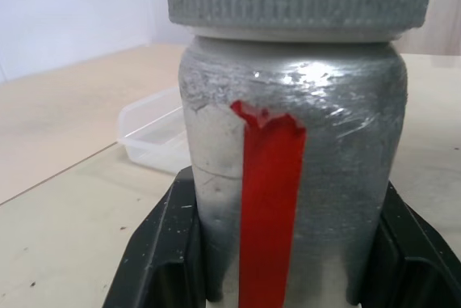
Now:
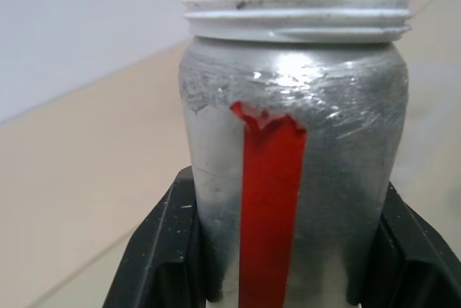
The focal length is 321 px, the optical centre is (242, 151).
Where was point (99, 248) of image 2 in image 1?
out of view
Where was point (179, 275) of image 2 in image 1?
on the gripper
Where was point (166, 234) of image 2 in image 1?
on the gripper
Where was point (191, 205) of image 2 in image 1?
on the gripper
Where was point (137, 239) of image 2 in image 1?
on the gripper
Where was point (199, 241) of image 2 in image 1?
on the gripper
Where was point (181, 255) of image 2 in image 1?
on the gripper
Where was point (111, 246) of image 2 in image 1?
out of view
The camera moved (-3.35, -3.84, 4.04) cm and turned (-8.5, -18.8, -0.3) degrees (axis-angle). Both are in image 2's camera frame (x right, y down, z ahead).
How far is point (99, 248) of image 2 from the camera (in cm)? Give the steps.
Match in image 1: out of view, so can't triangulate
Depth ≈ 21.4 cm
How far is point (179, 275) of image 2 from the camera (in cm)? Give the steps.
Match in image 1: it moves with the camera, so can't triangulate
Depth ≈ 5.9 cm
